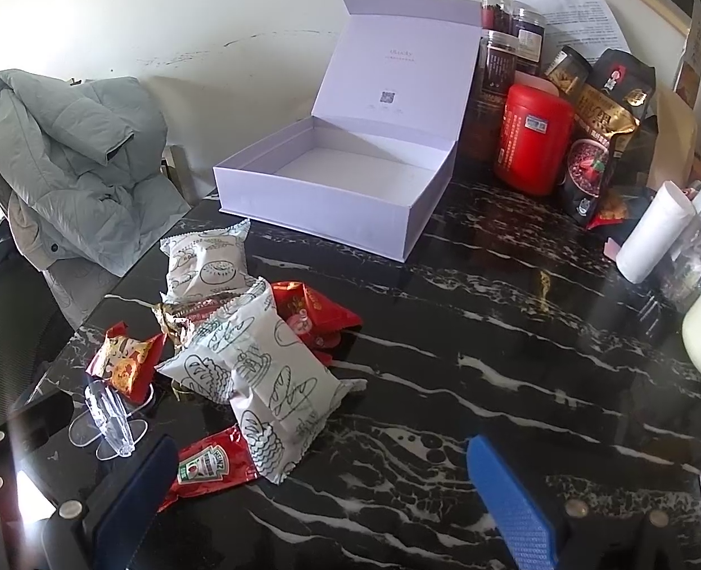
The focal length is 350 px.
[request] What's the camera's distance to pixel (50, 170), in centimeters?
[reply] 49 centimeters.
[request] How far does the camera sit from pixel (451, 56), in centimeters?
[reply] 42 centimeters.
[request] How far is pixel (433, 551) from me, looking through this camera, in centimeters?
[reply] 15 centimeters.
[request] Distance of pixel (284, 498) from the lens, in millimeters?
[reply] 168 millimeters.
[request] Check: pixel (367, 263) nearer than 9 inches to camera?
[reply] No.
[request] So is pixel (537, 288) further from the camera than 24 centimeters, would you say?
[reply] Yes.
